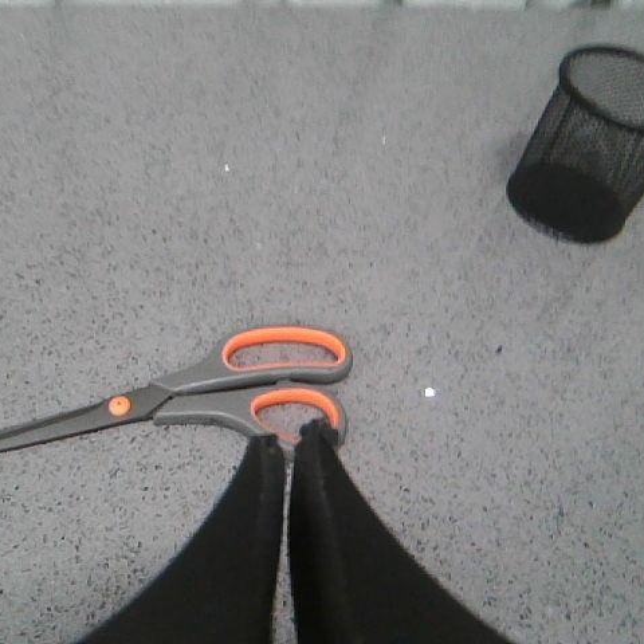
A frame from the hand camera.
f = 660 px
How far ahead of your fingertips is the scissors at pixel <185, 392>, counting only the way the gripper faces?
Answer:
~195 millimetres
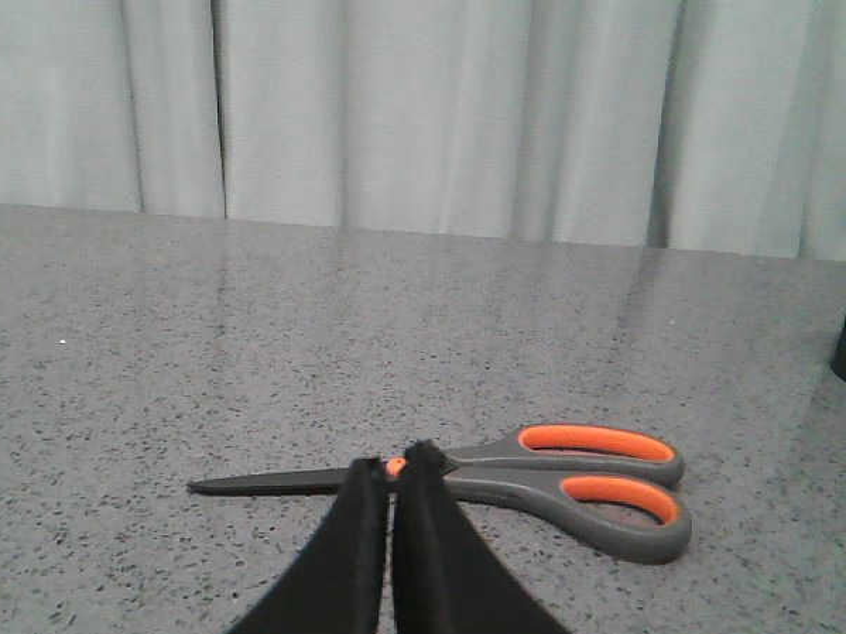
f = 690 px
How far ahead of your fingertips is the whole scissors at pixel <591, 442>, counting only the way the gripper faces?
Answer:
~173 millimetres
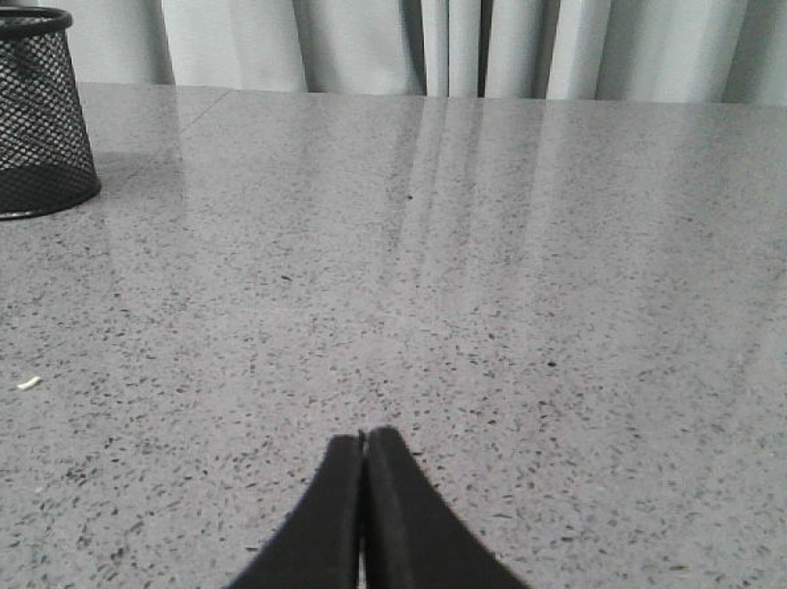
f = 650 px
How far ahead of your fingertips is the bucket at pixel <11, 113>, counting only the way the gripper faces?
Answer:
~255 millimetres
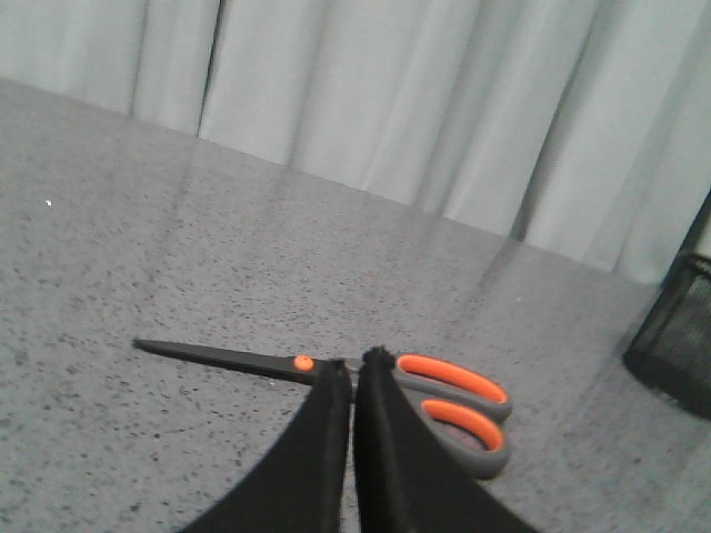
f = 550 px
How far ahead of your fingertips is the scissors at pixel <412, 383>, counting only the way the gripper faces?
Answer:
~151 millimetres
